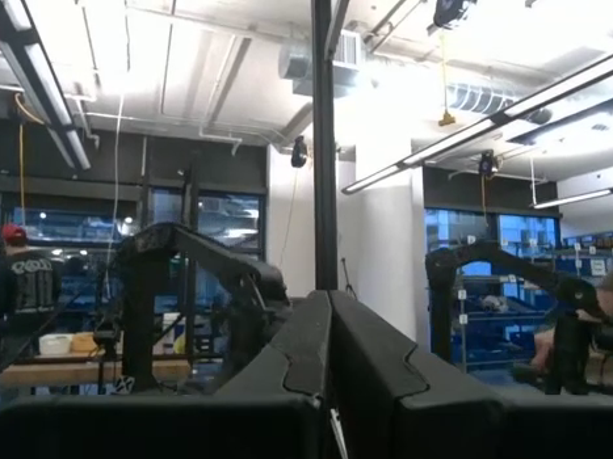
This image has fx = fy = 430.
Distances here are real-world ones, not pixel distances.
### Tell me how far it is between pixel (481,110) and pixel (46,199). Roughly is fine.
Approximately 4.0 m

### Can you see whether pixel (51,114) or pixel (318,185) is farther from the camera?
Pixel (51,114)

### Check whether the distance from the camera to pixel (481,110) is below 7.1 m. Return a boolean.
True

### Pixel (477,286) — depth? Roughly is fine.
Approximately 5.0 m

